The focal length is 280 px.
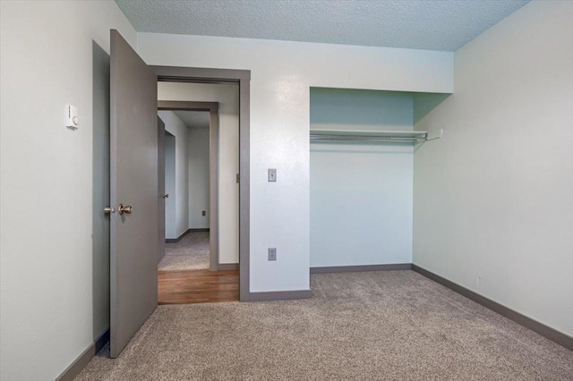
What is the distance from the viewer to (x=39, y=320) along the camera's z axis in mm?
1220

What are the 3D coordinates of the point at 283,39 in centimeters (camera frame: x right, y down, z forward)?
(-3, -132, 247)

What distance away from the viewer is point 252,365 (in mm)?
1562

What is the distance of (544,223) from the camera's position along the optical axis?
6.19ft

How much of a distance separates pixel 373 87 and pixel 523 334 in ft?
7.27

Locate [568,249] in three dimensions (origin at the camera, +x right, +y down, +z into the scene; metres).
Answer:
(1.76, 0.37, 1.76)

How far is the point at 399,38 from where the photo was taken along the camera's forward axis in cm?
244

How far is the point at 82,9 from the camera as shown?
5.11ft

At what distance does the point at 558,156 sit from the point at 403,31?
1.44 meters

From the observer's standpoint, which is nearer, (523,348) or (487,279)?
(523,348)

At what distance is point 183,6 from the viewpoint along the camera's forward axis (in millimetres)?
2000

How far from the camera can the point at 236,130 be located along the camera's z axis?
340cm

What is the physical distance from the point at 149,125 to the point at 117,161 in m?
0.60

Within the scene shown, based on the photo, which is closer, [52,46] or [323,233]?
[52,46]

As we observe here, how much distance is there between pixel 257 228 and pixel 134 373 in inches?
50.8

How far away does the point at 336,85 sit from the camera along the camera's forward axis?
2.57 metres

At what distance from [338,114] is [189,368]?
9.23 ft

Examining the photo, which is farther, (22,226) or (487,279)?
(487,279)

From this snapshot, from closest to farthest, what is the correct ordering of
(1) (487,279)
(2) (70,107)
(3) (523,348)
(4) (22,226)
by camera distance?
(4) (22,226), (2) (70,107), (3) (523,348), (1) (487,279)

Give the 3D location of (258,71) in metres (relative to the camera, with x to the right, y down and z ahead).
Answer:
(-0.25, -1.04, 2.46)

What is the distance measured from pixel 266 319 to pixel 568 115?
2406 mm

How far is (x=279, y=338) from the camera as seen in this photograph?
183 centimetres

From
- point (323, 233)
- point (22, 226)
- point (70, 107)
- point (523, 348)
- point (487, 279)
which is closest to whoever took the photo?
point (22, 226)
